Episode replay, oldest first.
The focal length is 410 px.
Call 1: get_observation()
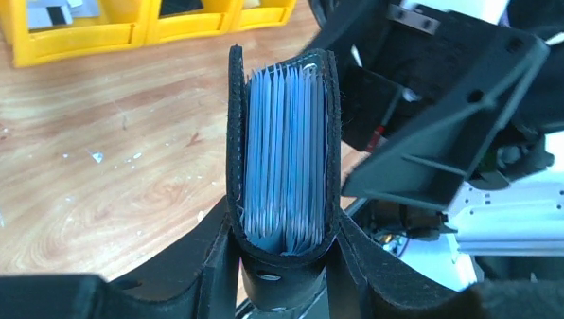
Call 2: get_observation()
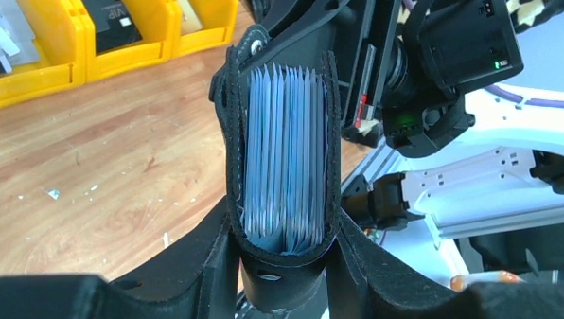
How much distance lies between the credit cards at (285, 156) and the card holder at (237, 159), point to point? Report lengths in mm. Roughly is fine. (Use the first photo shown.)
13
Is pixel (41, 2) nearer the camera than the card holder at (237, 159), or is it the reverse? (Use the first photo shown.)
card holder at (237, 159)
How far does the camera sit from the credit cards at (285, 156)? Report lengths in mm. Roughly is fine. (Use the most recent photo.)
112
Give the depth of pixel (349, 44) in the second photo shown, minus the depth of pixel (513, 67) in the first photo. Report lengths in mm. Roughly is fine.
33
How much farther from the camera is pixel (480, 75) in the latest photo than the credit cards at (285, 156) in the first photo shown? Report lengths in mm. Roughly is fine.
170
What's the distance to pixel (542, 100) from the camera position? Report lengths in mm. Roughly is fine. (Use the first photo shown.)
265
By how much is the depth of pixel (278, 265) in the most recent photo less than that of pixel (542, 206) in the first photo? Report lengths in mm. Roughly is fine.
422
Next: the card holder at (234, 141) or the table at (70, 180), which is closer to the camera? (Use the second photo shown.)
card holder
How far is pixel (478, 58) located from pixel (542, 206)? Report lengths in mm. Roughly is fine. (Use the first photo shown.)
400
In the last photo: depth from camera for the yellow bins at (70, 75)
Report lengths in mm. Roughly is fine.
418
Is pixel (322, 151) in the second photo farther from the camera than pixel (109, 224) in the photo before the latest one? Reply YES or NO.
NO
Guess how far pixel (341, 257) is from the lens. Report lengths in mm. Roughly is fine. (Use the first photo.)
94
